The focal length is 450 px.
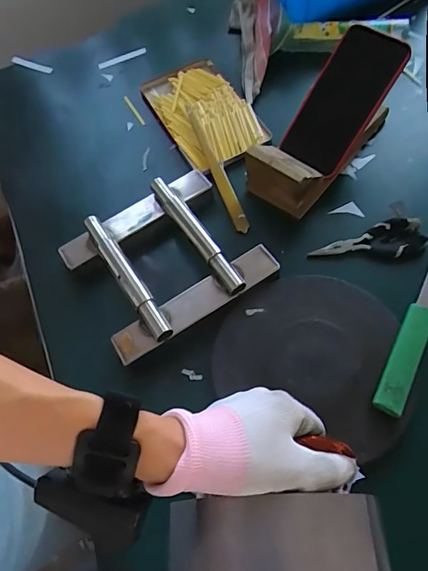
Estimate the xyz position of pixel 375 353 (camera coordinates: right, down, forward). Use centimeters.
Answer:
(15.7, 6.7, 43.7)

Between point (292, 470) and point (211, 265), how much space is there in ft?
0.829

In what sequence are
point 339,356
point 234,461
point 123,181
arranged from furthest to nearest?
point 123,181, point 339,356, point 234,461

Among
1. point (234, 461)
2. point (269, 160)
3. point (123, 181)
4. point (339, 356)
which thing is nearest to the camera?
point (234, 461)

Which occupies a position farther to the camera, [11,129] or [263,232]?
[11,129]

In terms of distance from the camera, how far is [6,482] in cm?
41.0

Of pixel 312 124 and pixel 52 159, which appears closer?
pixel 312 124

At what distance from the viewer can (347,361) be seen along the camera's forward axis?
1.442 feet

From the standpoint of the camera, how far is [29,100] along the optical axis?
68.0cm

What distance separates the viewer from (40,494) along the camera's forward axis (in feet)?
0.919

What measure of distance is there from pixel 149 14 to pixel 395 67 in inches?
18.39

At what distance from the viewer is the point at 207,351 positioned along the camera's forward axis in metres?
0.475

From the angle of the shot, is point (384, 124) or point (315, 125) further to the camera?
point (384, 124)

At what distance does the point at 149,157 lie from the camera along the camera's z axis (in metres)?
0.612

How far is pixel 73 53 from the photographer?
77.0cm

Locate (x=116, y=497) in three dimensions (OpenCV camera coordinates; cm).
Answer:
(-6.1, 13.2, 27.6)

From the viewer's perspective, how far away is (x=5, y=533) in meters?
0.390

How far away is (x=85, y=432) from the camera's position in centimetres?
24.8

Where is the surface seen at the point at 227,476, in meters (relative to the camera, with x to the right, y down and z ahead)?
(0.008, 0.114, 0.265)

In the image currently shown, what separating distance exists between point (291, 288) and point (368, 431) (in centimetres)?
16.6

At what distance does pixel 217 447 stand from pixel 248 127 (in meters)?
0.474

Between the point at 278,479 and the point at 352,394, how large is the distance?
17.5 centimetres

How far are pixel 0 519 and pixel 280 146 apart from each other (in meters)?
0.498
